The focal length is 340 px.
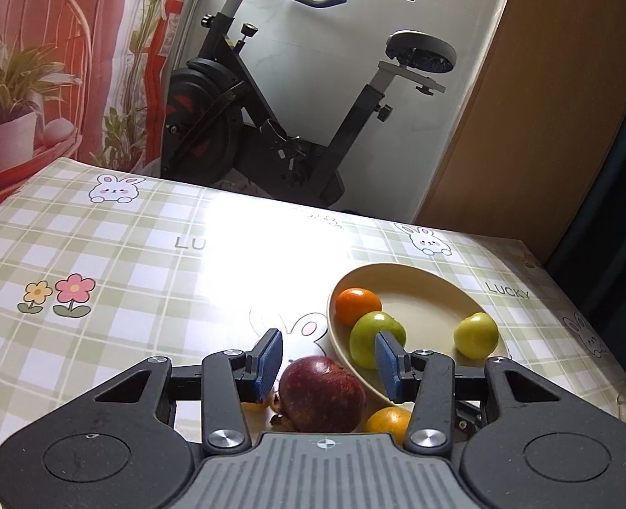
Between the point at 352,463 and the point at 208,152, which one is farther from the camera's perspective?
the point at 208,152

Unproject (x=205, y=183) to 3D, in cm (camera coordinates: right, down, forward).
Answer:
(-39.9, -26.1, 121.9)

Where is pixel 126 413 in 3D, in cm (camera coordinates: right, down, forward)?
(-4.3, 3.6, 6.3)

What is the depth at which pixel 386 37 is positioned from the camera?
1023 millimetres

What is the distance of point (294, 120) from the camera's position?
1.286m

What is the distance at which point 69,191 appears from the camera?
14.32 inches

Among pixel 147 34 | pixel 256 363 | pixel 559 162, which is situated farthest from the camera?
pixel 147 34

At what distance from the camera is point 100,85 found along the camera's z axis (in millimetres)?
577

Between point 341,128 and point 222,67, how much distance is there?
1.496ft

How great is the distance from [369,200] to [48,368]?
130.8 cm

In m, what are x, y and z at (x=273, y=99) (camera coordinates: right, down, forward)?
(-0.160, -0.616, 1.266)

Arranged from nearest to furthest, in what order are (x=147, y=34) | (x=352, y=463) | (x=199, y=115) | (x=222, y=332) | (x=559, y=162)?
(x=352, y=463) < (x=222, y=332) < (x=559, y=162) < (x=147, y=34) < (x=199, y=115)

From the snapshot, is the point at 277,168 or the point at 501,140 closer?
the point at 501,140

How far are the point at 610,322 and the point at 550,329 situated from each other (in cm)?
19.4

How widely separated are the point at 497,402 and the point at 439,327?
288 millimetres

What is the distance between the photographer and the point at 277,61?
119.3cm

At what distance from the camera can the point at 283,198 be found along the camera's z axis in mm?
1167

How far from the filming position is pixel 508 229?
2.080 feet

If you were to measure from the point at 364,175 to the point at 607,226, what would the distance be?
3.170 feet

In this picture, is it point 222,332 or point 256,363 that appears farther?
point 222,332

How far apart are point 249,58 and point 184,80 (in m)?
0.318

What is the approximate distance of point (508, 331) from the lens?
1.204 ft

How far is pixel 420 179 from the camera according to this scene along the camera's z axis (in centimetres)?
128.4
